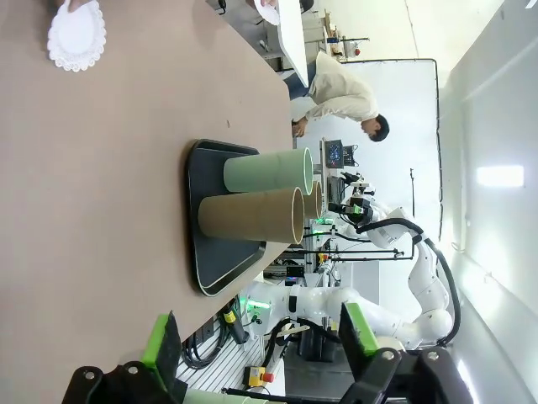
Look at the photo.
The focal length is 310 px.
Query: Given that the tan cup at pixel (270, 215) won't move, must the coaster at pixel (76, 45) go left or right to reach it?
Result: Right
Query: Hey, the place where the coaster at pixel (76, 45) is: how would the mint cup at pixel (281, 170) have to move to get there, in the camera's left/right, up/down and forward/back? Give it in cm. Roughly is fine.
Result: Left 22 centimeters, up 10 centimeters, back 28 centimeters
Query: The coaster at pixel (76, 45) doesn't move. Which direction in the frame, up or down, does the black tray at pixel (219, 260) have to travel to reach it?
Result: Up
